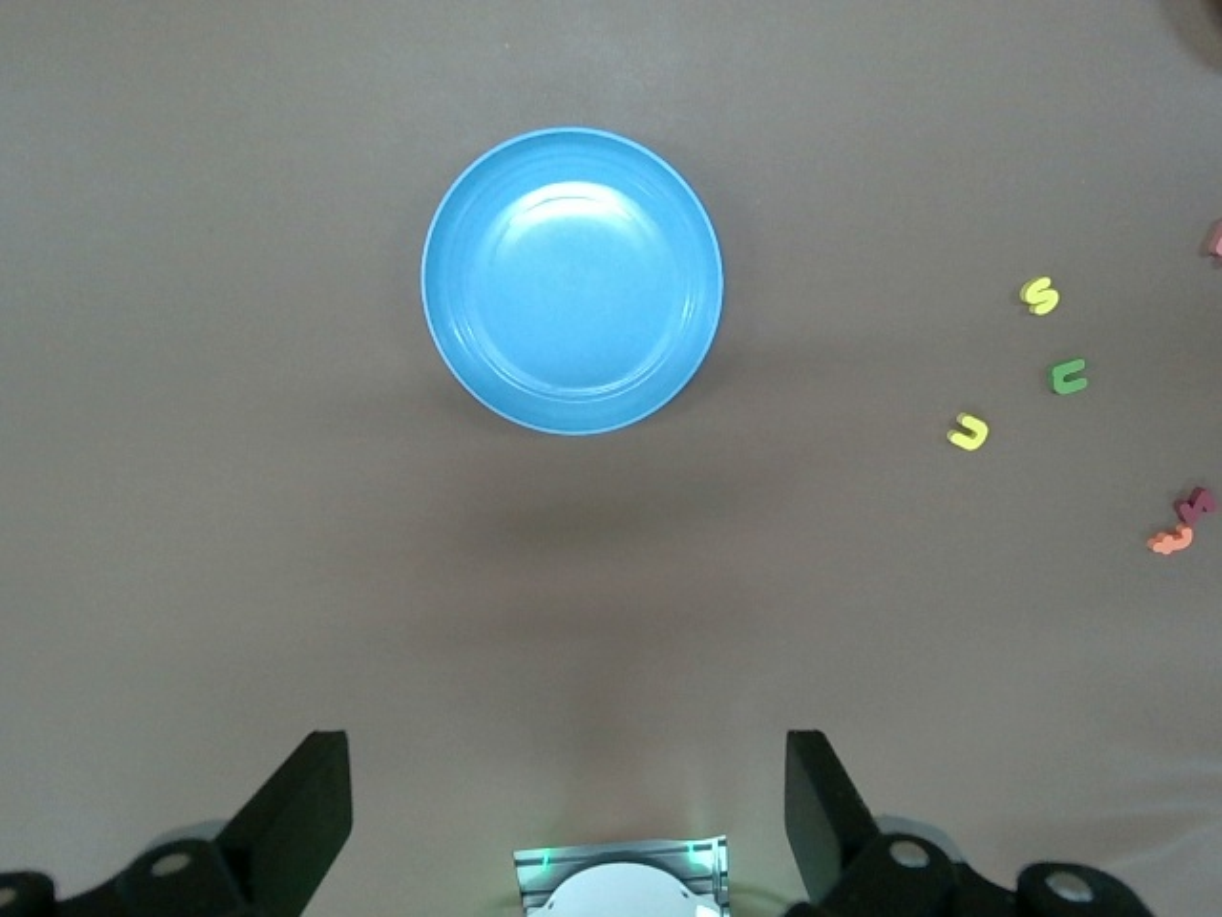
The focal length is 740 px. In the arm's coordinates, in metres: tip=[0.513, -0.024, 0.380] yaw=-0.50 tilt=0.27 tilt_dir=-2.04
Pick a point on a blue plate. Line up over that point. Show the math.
Blue plate: pixel (569, 272)
Where the gripper would land: (595, 364)
Error right in the image ≈ -0.016 m
Error up in the image ≈ 0.063 m
Image right, in the arm's axes = (cos(yaw), sin(yaw)) = (cos(-0.50), sin(-0.50)) = (0.878, -0.479)
Image up, in the arm's axes = (-sin(yaw), cos(yaw)) = (0.479, 0.878)
Move = error right × image right + error up × image up = -0.016 × (0.878, -0.479) + 0.063 × (0.479, 0.878) = (0.016, 0.063) m
Target = tip + move = (0.513, -0.024) + (0.016, 0.063) = (0.529, 0.039) m
Length of the move = √(0.016² + 0.063²) = 0.065 m
Already lined up (within 0.02 m)? 0.065 ≥ 0.02, so no
